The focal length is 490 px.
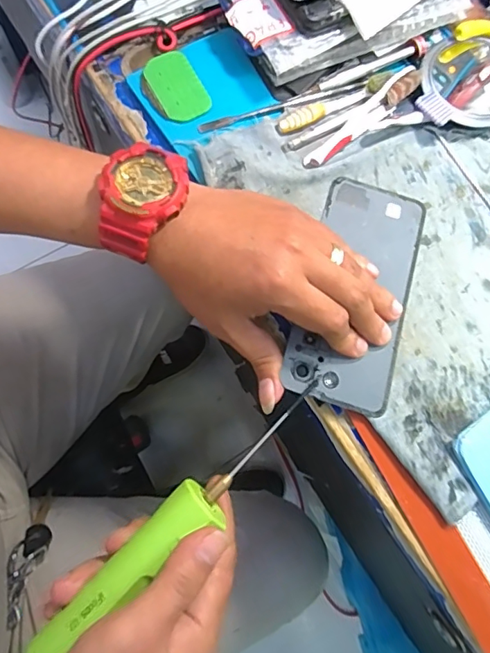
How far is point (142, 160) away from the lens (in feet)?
0.917

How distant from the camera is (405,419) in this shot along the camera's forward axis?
313 millimetres

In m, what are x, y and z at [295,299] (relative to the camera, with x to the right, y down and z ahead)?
(0.028, -0.016, 0.272)

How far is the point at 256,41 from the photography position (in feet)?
1.072

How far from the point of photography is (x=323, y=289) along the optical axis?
27.8 centimetres

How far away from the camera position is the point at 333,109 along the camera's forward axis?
0.350 metres

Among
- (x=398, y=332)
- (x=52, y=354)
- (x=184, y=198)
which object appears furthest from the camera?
(x=52, y=354)

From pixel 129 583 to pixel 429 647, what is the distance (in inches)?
14.56

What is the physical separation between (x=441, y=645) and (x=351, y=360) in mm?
355

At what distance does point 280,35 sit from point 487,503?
0.332 metres

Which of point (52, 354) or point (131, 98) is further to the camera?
point (52, 354)

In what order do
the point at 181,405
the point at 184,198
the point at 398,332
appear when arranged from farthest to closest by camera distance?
the point at 181,405, the point at 398,332, the point at 184,198

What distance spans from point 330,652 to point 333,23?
4.451 feet

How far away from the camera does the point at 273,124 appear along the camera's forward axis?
0.347 meters

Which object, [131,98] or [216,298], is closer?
[216,298]

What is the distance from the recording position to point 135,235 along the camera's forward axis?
0.276 metres

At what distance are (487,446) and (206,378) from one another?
33.70 inches

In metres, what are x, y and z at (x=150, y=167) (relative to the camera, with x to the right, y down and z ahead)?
(-0.055, -0.094, 0.281)

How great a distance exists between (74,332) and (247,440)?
603 mm

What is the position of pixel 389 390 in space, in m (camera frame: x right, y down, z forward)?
(0.092, 0.040, 0.318)

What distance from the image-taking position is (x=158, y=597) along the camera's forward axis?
0.263 metres

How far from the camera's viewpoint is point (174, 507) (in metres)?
0.296
